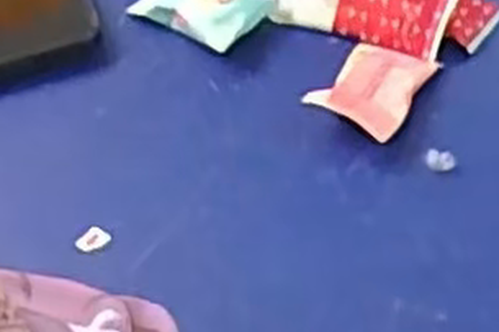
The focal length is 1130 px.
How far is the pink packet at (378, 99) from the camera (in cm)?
52.5
